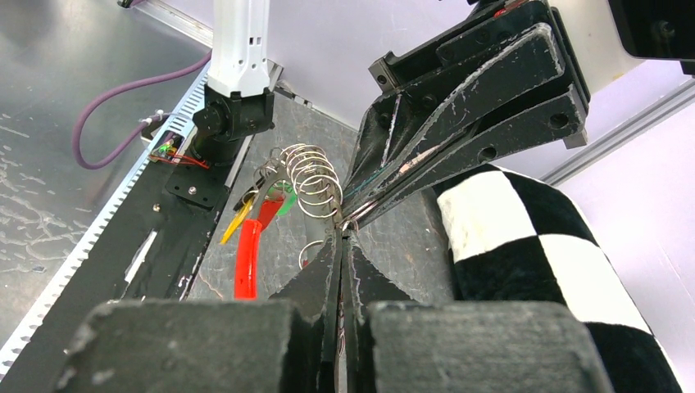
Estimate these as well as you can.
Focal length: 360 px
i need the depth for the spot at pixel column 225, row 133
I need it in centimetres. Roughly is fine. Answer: That's 46 cm.
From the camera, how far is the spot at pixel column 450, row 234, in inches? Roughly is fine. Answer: 26 in.
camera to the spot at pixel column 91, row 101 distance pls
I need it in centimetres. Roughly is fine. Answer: Around 50 cm.
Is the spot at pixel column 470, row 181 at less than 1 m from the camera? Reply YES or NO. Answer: YES
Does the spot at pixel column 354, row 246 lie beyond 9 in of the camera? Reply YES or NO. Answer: NO
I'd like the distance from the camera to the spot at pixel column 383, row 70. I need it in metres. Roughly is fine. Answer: The spot at pixel column 383, row 70 sits about 0.20 m away.
